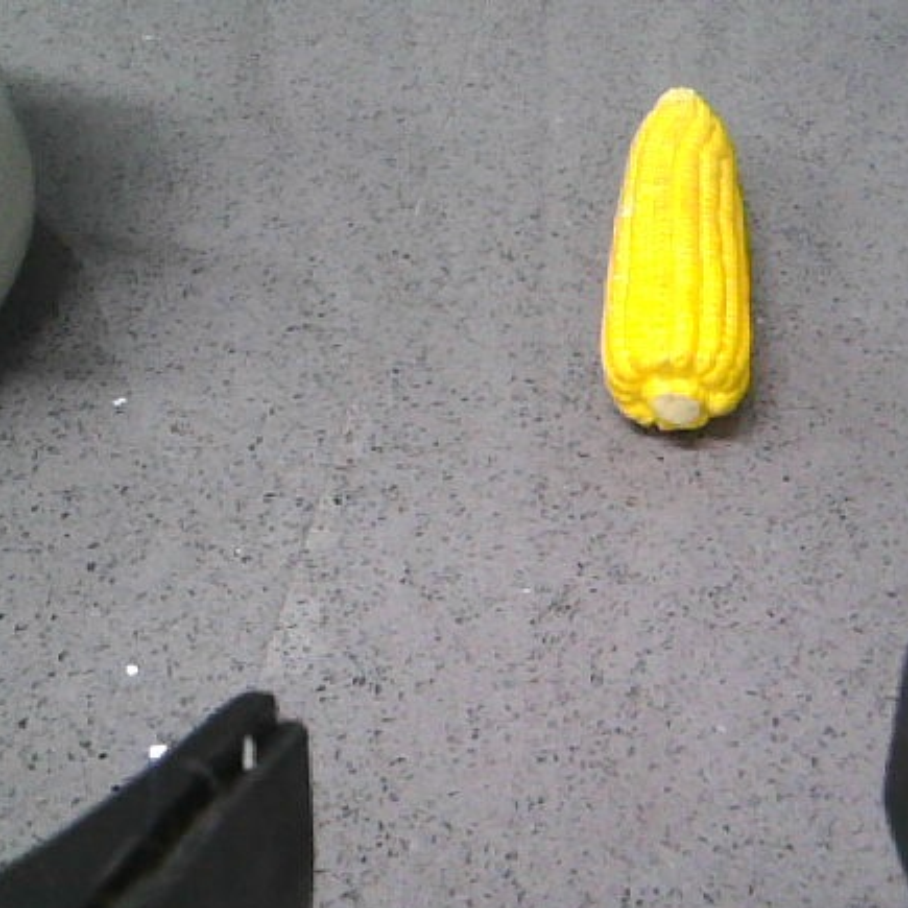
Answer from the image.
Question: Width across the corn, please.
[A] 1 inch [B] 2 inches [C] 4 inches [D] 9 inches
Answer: B

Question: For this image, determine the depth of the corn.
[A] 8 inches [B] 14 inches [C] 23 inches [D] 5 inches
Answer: B

